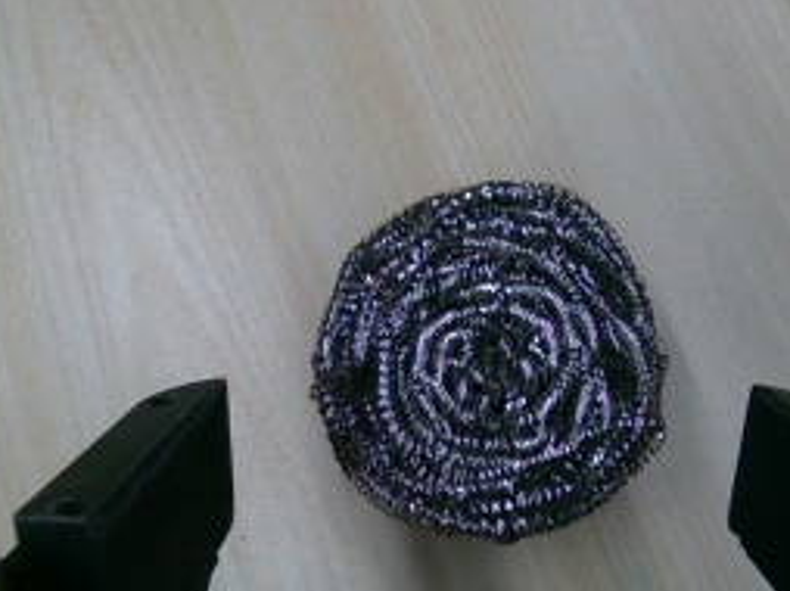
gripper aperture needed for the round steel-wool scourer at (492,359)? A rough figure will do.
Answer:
Just about 0.05 meters.
